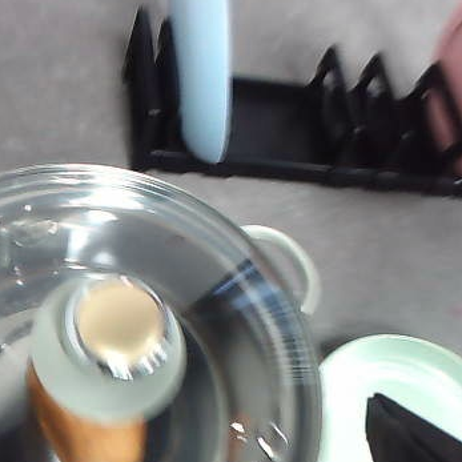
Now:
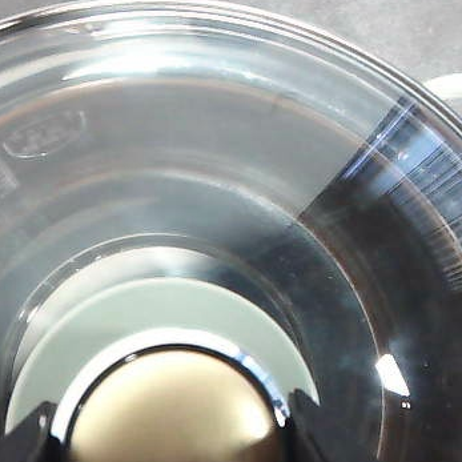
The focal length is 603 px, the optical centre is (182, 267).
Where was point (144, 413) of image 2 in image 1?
[109, 298]
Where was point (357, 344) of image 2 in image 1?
[208, 387]
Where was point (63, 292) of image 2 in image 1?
[20, 341]
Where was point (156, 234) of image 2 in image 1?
hidden
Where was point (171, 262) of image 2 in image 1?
hidden
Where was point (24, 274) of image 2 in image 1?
[0, 322]
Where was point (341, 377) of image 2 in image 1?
[198, 410]
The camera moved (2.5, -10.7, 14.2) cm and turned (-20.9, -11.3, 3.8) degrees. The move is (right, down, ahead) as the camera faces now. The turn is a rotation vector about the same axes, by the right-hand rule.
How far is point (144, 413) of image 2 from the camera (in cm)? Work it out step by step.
Same point in image 1: (109, 298)
Lens distortion: small
Corrected for the turn = (109, 298) rotated by (20.9, 11.3, -3.8) degrees = (224, 72)
Shift in y = 72 − 413 = -341 px
Pixels from centre = 72 − 267 = -195 px
Depth = (focal length × move down − pixels from centre × move ahead) ÷ shift = (603 × (-10.7) − (-195) × 14.2) ÷ (-341) = (-6452.1 − (-2769)) ÷ (-341) = -3683.1 ÷ (-341) = 10.8 cm
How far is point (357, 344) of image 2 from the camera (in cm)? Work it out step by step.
Same point in image 1: (208, 387)
Lens distortion: small
Corrected for the turn = (208, 387) rotated by (20.9, 11.3, -3.8) degrees = (331, 158)
Shift in y = 158 − 344 = -186 px
Pixels from centre = 158 − 267 = -109 px
Depth = (focal length × move down − pixels from centre × move ahead) ÷ shift = (603 × (-10.7) − (-109) × 14.2) ÷ (-186) = (-6452.1 − (-1547.8)) ÷ (-186) = -4904.3 ÷ (-186) = 26.4 cm
